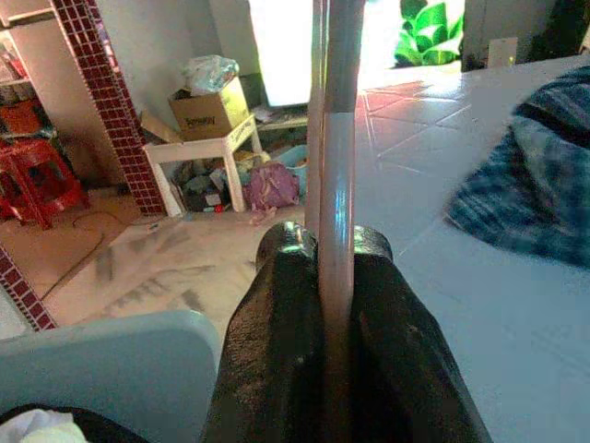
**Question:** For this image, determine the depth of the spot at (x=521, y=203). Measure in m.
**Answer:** Estimated at 0.235 metres.

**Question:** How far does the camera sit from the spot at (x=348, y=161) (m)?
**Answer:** Approximately 0.069 metres.

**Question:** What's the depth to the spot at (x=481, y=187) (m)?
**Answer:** The spot at (x=481, y=187) sits about 0.258 metres away.

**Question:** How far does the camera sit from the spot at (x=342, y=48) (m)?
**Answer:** Looks like 0.068 metres.

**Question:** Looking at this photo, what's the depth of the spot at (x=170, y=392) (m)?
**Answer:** The spot at (x=170, y=392) sits about 0.352 metres away.

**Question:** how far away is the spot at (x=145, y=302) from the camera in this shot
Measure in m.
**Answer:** Somewhere near 1.436 metres.

